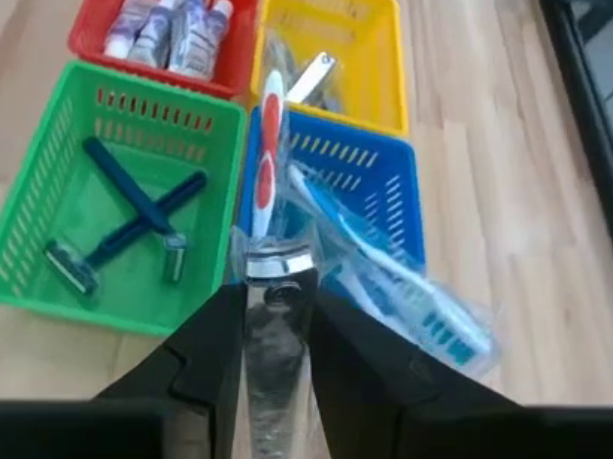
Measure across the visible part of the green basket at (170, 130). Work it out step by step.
Real size ≈ 11.2 cm
Edges: (19, 177), (229, 234)
Apparent size = √((229 - 19)² + (234 - 177)²) = 218 px
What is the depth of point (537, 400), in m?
0.327
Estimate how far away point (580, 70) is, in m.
0.493
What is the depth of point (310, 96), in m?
0.380
